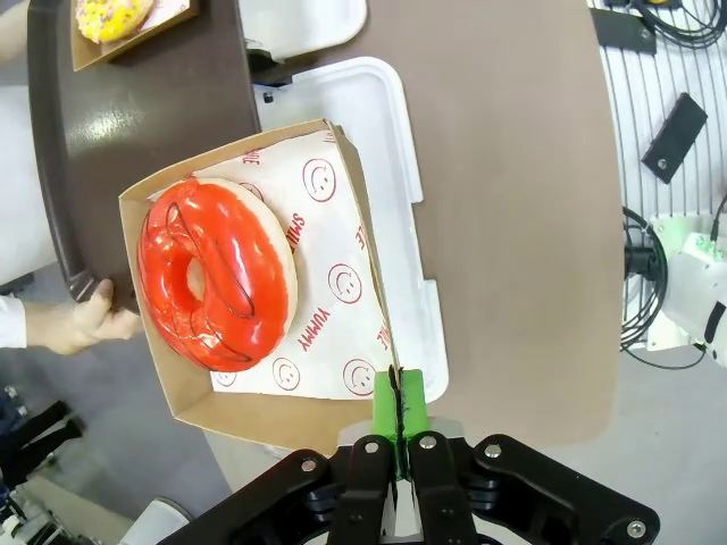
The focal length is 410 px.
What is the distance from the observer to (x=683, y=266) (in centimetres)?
50.8

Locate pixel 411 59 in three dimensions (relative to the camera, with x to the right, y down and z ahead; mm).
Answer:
(58, -259, 439)

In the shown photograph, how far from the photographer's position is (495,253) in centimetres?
49.4

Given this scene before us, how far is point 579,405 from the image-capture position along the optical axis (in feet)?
1.746

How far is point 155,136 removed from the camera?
0.329 m

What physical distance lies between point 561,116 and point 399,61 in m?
0.203

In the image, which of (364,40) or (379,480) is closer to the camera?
(379,480)

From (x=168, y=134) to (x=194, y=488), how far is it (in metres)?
2.623

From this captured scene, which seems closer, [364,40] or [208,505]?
[364,40]

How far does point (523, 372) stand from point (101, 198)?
0.567m

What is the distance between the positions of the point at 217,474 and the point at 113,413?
32.01 inches

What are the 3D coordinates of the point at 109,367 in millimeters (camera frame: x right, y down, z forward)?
(-1484, 520, 2071)

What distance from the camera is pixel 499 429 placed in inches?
22.67

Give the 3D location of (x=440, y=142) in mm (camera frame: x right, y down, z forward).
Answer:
(92, -161, 465)

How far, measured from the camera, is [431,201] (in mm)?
492

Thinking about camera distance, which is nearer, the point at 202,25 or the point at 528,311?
the point at 202,25

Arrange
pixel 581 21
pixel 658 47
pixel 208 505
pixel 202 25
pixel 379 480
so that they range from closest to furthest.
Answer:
1. pixel 379 480
2. pixel 202 25
3. pixel 581 21
4. pixel 658 47
5. pixel 208 505

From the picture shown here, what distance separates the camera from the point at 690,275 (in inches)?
19.24

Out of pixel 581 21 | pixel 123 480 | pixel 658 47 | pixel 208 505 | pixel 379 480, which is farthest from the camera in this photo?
pixel 123 480

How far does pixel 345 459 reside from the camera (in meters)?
0.103

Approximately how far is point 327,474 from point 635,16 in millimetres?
713

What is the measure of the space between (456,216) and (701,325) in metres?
0.394

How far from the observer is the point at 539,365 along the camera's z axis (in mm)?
528
